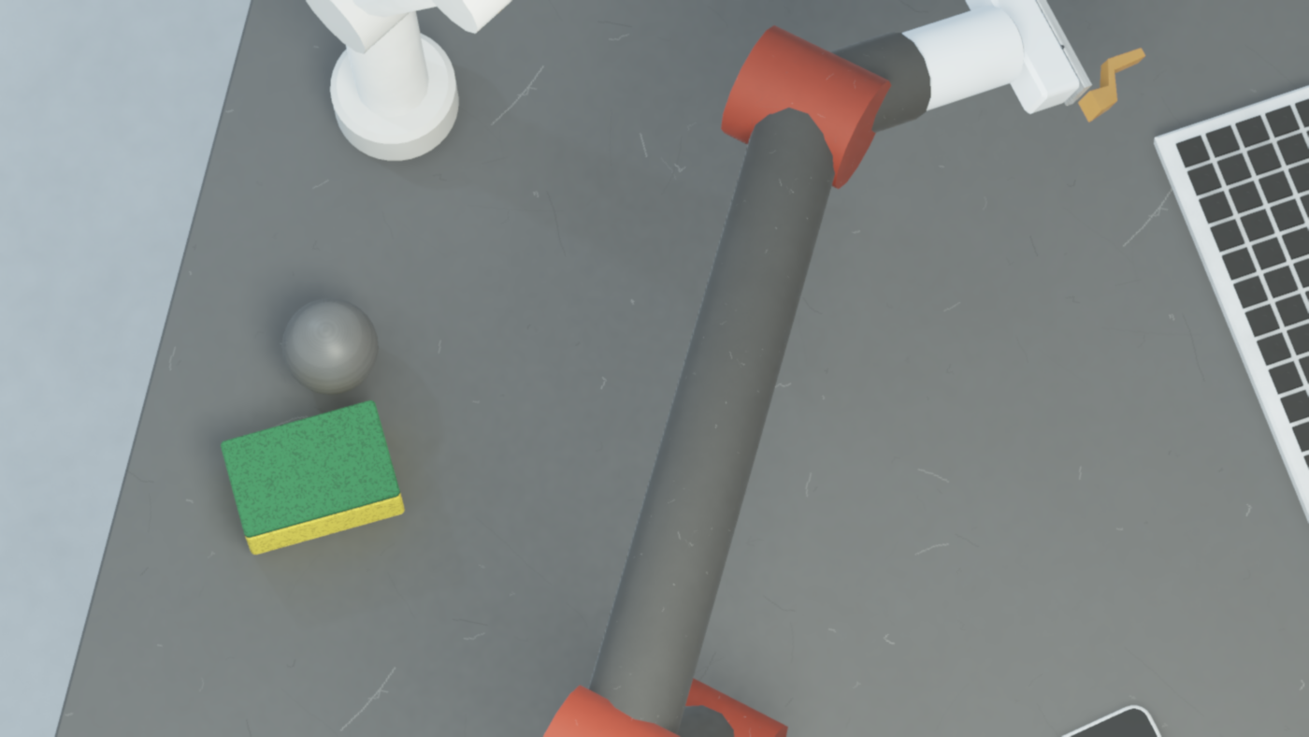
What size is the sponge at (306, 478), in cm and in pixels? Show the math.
Actual size: about 9.4 cm
Opposite edges: (234, 499), (389, 456)
Size in pixels = sqrt((389 - 234)^2 + (499 - 456)^2) = 161 px
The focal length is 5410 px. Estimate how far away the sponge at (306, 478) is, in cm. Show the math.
Distance from the camera = focal length * actual size / size in pixels = 5410 * 9.4 / 161 = 315.9 cm
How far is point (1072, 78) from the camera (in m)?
3.113
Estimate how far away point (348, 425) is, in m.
3.161
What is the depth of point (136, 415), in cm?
415.1
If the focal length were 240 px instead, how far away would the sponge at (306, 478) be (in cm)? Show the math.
Distance from the camera = focal length * actual size / size in pixels = 240 * 9.4 / 161 = 14.0 cm
